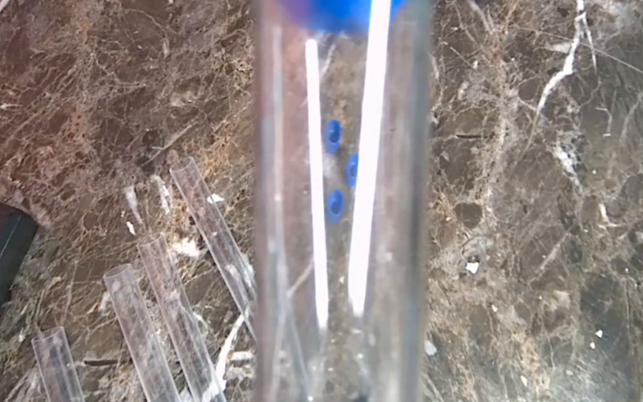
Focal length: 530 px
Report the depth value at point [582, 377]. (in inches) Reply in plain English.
Point [582, 377] lies at roughly 12.4in from the camera.
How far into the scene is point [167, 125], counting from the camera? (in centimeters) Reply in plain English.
In this image, the depth of point [167, 125] is roughly 33.2cm.
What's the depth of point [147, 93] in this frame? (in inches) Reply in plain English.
Looking through the camera, point [147, 93] is about 13.2in away.
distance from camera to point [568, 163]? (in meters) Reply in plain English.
Point [568, 163] is at a depth of 0.352m.
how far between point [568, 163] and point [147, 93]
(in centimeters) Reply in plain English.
Measured point to point, point [568, 163] and point [147, 93] are 27.9cm apart.
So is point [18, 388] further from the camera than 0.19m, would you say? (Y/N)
Y
